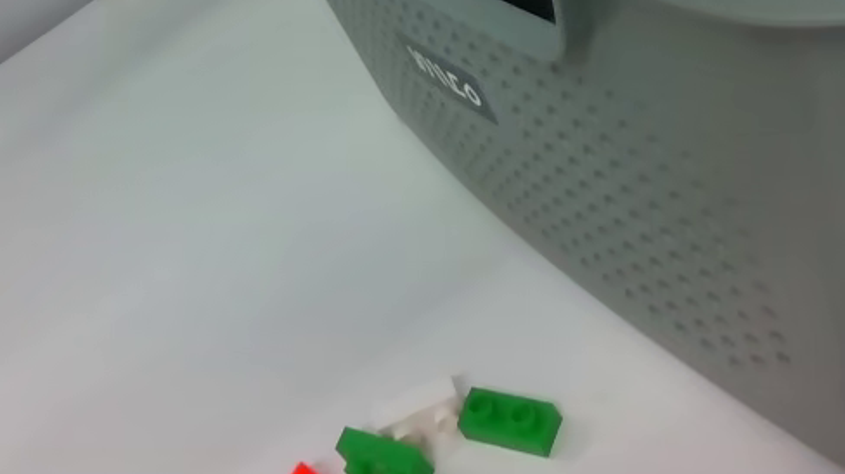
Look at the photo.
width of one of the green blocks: 2cm
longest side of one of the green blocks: 3cm
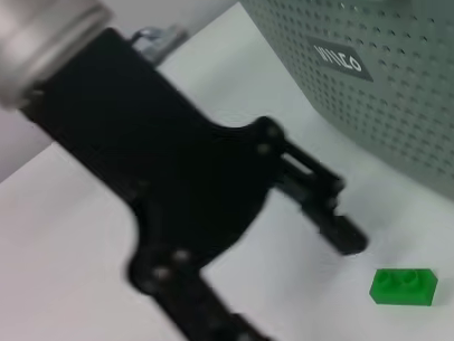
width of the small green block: 2cm
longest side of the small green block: 3cm
